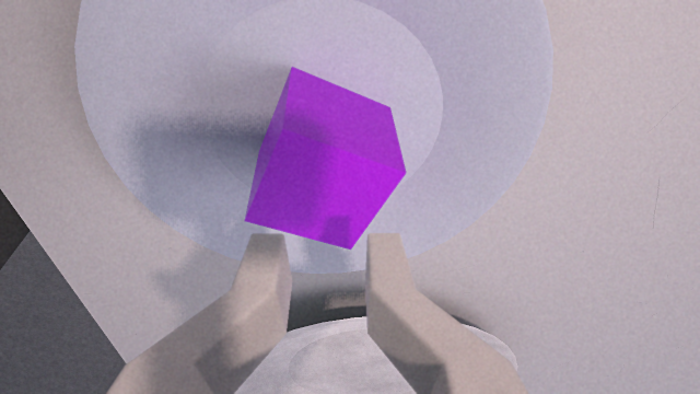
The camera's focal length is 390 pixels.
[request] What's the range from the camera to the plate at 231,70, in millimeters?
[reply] 166mm
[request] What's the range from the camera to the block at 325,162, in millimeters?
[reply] 141mm
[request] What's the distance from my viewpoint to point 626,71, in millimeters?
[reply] 179mm
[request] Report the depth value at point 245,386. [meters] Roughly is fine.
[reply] 0.35m
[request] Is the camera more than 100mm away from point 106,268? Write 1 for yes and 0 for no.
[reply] 1
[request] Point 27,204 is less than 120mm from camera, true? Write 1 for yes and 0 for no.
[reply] 0
